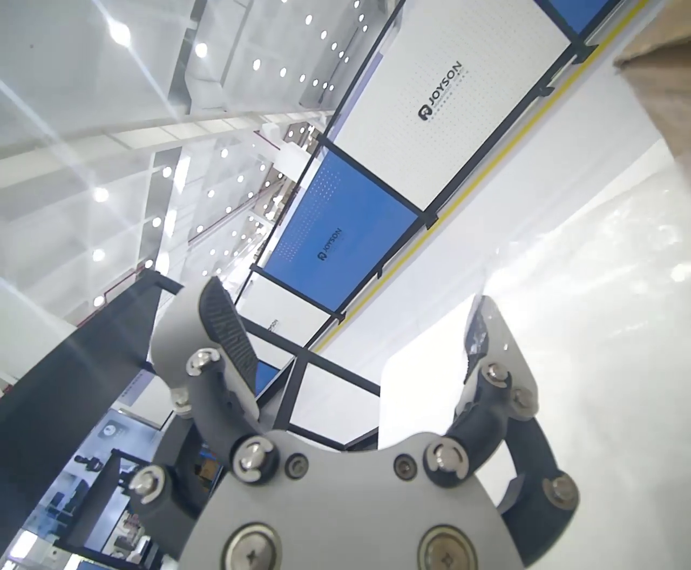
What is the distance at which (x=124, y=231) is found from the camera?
11.753 ft

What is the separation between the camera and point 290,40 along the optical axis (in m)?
4.284

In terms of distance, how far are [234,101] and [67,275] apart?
145.50 inches

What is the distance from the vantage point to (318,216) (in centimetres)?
236.2

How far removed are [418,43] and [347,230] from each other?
4.697 feet

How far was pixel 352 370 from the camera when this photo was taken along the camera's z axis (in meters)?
2.073

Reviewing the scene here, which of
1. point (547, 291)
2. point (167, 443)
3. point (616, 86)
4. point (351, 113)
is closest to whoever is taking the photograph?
point (167, 443)

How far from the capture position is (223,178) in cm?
481.0

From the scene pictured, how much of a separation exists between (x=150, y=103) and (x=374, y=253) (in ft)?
12.489

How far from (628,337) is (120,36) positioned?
449.2cm

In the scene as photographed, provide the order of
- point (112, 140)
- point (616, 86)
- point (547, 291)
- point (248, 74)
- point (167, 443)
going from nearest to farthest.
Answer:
point (167, 443) < point (547, 291) < point (616, 86) < point (112, 140) < point (248, 74)

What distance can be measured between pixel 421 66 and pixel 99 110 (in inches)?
143.85

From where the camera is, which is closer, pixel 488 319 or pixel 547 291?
pixel 488 319

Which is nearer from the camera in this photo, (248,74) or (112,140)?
(112,140)

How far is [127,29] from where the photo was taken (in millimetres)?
2472

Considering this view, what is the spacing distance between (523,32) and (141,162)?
439.3 centimetres

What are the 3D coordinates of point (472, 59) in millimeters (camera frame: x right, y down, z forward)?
(812, -1536, 1648)

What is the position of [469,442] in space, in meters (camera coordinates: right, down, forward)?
(0.030, 0.040, 0.064)

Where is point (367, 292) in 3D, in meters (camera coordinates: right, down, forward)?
(0.170, 0.078, 2.741)

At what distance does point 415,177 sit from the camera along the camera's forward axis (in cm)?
213.5

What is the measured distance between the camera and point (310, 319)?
2984 millimetres

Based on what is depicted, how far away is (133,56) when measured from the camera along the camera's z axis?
8.983ft

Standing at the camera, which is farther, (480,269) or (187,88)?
(187,88)
